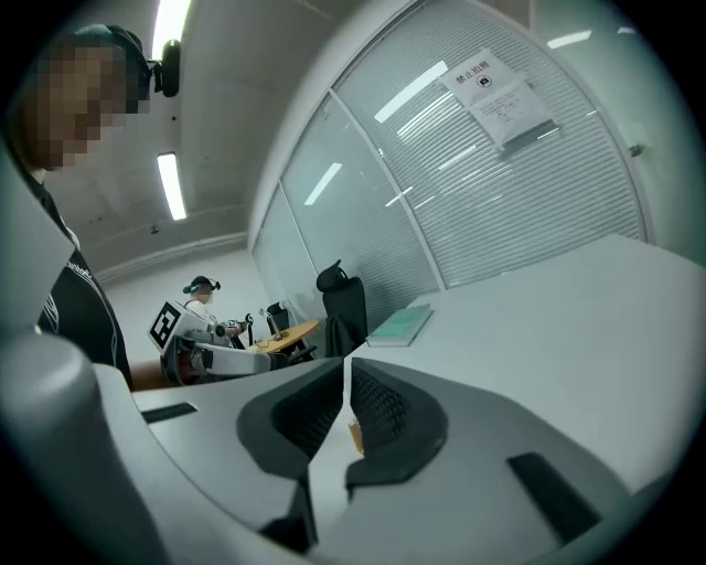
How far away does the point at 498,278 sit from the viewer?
57.6 cm

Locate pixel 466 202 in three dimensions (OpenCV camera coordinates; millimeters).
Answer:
(532, -354, 641)

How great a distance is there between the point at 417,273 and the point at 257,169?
268.9 cm

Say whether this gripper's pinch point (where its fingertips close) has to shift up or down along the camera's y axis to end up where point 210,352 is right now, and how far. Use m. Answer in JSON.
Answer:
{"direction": "down", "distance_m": 0.030}

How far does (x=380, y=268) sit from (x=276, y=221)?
1.706m

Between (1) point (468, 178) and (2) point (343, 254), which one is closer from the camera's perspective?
(1) point (468, 178)

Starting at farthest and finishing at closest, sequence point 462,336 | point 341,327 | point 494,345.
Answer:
point 341,327, point 462,336, point 494,345

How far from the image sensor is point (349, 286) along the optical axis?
1.070 m

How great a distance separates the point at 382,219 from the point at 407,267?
0.342 metres

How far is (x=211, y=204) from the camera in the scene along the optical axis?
8.929 feet

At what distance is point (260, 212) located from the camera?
2.342 meters

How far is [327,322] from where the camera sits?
41.38 inches

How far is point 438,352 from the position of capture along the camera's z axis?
366 mm

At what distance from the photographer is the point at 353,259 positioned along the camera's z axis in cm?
128.6

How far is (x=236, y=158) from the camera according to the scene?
2.130m

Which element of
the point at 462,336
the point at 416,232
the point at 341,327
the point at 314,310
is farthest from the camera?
the point at 314,310

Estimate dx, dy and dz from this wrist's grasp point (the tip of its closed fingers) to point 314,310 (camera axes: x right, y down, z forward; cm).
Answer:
(-44.5, 34.2, 190.9)

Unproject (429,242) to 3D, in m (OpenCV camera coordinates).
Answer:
(0.418, -0.196, 0.829)

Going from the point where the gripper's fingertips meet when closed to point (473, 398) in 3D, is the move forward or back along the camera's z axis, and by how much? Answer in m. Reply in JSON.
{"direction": "back", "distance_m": 0.054}

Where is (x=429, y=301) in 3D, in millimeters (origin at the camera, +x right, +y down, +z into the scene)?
(386, 113, 770)

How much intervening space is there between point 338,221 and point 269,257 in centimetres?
187.9

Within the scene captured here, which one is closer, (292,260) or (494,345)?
(494,345)

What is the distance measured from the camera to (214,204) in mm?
2783

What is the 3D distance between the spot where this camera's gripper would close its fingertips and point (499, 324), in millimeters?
437

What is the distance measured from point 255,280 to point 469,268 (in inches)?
153.51

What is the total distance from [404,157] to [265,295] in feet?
12.101

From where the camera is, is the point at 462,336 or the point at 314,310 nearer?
the point at 462,336
